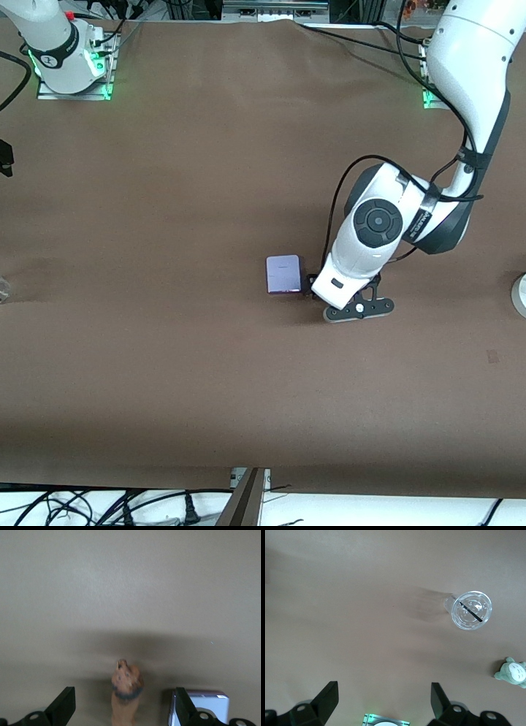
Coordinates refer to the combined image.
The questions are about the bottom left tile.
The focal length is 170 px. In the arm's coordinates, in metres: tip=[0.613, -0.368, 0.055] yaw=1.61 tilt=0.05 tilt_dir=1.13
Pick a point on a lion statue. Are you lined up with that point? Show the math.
Lion statue: at (125, 693)
Where the gripper would land: (125, 690)
Offset right in the image ≈ 0.000 m
Offset up in the image ≈ -0.002 m
Image right, in the arm's axes = (cos(yaw), sin(yaw)) = (cos(1.61), sin(1.61)) = (-0.039, 0.999)
Image up, in the arm's axes = (-sin(yaw), cos(yaw)) = (-0.999, -0.039)
Move = offset right × image right + offset up × image up = 0.000 × (-0.039, 0.999) + (-0.002) × (-0.999, -0.039) = (0.002, 0.000) m
Target = tip + move = (0.613, -0.368) + (0.002, 0.000) = (0.615, -0.368) m
Length of the move = √(0.002² + 0.000²) = 0.002 m
Lined up (within 0.02 m)? 0.002 < 0.02, so yes
